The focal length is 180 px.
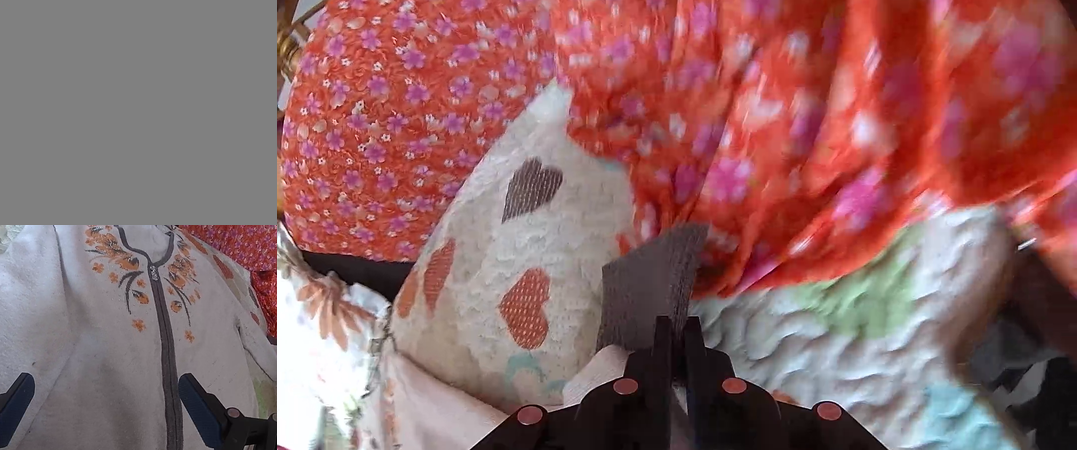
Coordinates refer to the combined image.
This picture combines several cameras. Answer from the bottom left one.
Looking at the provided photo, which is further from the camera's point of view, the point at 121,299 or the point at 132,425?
the point at 121,299

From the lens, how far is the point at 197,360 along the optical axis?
0.775 ft

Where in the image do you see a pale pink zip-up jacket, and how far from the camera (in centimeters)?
[39,314], 15.8 centimeters

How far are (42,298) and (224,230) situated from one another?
0.63 m

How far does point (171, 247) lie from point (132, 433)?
1.116 ft

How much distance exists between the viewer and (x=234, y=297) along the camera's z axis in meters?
0.43

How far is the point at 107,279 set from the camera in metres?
0.22

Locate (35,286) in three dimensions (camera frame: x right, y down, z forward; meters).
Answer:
(-0.111, -0.055, 0.166)

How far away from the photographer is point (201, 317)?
0.29 meters

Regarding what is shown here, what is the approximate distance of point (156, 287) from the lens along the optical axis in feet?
0.85

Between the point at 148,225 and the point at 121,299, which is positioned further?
the point at 148,225

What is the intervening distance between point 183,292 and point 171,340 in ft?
0.36

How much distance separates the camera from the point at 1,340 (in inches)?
4.99

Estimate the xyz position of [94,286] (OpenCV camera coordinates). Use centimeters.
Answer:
(-5.1, -6.1, 20.4)

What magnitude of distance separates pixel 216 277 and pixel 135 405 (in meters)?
0.38

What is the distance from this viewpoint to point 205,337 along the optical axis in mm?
267

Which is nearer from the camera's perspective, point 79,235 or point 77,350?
point 77,350

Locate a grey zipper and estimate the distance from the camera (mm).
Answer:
(167, 332), 227 mm

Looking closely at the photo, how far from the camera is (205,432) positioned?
0.08 metres
